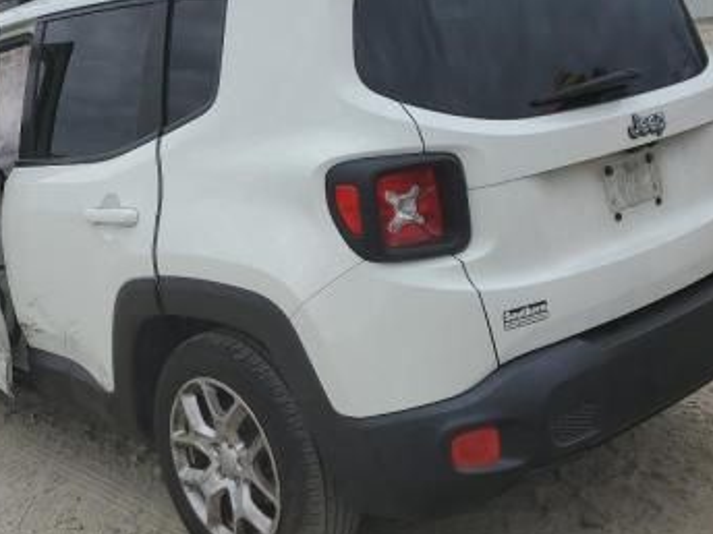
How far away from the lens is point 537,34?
2987 millimetres

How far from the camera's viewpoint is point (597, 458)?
13.0 ft

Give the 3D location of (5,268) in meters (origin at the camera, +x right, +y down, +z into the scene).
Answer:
(-1.31, 0.00, 3.99)

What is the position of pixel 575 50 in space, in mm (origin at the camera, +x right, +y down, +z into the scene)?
(596, -593, 3048)

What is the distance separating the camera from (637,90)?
3.15m

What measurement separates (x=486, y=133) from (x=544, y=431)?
2.50 feet

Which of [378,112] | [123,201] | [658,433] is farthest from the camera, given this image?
[658,433]

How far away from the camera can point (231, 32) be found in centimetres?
305

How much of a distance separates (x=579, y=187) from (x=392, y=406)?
776 millimetres

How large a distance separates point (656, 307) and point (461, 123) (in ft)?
2.82

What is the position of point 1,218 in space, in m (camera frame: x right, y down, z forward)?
(-1.31, -0.18, 3.94)

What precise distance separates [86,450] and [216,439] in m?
1.56

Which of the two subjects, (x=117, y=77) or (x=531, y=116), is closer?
(x=531, y=116)

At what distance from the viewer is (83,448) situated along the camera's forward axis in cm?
460

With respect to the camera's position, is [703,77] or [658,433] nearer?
[703,77]

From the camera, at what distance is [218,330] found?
3149 mm

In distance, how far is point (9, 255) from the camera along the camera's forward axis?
393cm

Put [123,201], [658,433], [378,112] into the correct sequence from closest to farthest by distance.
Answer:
[378,112], [123,201], [658,433]

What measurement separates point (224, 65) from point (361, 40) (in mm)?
473

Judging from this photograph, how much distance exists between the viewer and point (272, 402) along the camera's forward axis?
2.95 meters

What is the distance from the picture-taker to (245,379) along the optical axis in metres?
3.00

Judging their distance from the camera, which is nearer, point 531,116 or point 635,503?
point 531,116

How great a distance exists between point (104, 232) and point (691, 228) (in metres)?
1.77
